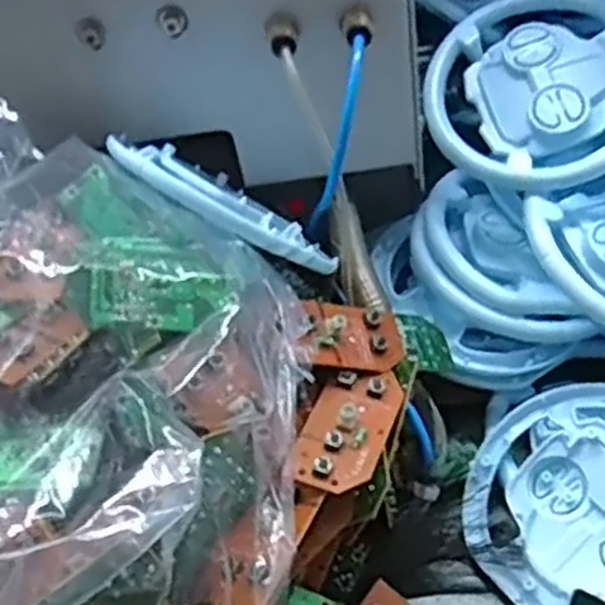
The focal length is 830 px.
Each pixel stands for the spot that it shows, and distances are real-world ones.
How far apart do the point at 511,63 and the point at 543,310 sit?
0.115 meters

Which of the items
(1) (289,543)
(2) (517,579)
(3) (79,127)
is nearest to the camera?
(1) (289,543)

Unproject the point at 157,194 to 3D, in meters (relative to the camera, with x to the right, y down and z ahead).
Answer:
(-0.053, -0.040, 0.311)

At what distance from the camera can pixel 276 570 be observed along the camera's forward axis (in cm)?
27.0

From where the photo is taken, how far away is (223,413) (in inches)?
11.43

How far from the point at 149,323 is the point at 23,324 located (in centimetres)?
4.7

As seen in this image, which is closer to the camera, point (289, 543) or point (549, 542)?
point (289, 543)

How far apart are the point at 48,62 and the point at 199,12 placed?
0.068 metres

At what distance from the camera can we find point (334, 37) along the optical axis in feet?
1.098

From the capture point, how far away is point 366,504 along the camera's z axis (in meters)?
0.299

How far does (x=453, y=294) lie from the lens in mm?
369

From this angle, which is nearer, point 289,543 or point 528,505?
point 289,543

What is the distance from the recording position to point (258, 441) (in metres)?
0.291

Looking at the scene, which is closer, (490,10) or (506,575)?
(506,575)

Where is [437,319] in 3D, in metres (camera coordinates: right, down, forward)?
(0.062, 0.008, 0.381)

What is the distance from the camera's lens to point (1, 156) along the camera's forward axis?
327mm

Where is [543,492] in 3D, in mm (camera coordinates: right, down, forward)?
(101, 80, 345)

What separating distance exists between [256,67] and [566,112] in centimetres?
13.5

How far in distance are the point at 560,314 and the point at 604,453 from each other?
0.203ft

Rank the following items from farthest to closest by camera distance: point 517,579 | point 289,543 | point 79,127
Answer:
point 79,127, point 517,579, point 289,543

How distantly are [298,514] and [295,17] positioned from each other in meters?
0.191

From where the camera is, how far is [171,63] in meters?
0.345

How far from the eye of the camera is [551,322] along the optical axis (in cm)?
35.9
